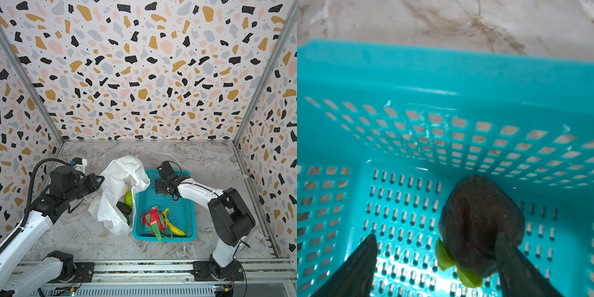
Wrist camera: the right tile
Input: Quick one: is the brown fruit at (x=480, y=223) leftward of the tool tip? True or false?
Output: False
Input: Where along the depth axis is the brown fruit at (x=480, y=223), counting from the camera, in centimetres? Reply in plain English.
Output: The camera is separated from the brown fruit at (x=480, y=223) by 10.7 centimeters.
